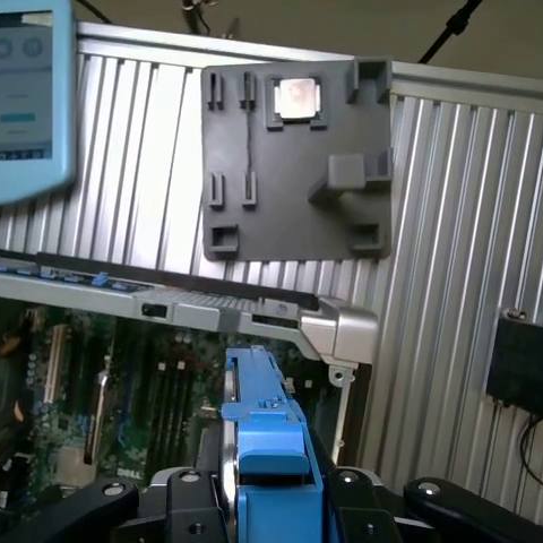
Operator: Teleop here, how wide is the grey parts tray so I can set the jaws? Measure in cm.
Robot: 19.9 cm
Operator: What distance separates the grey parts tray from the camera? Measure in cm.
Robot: 49.1 cm
